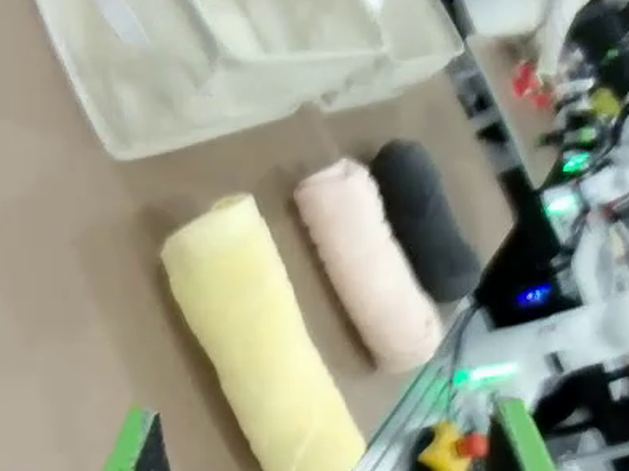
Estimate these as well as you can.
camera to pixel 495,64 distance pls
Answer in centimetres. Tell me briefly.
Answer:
In camera coordinates, pixel 495,64 has a depth of 223.3 cm.
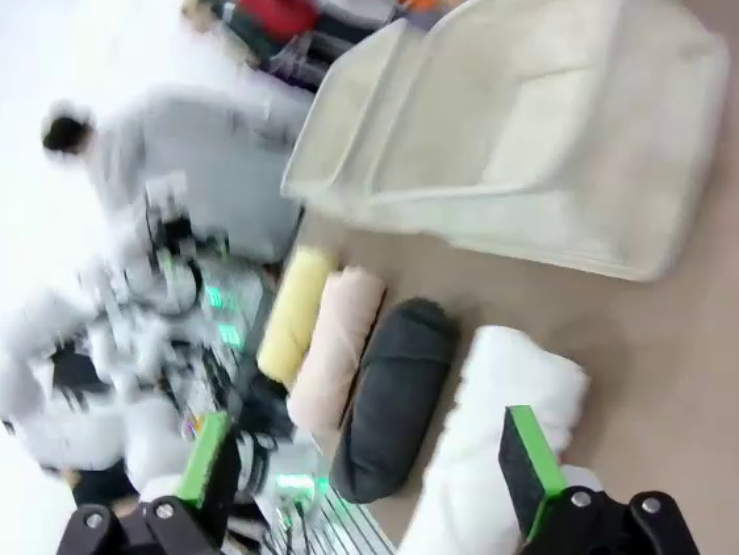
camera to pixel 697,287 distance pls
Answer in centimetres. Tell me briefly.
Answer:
In camera coordinates, pixel 697,287 has a depth of 25.6 cm.
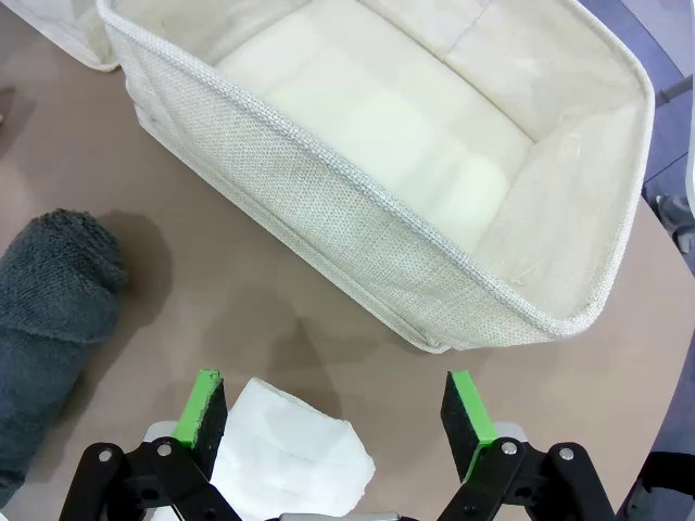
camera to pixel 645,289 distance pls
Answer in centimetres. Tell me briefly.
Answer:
In camera coordinates, pixel 645,289 has a depth of 30.8 cm.
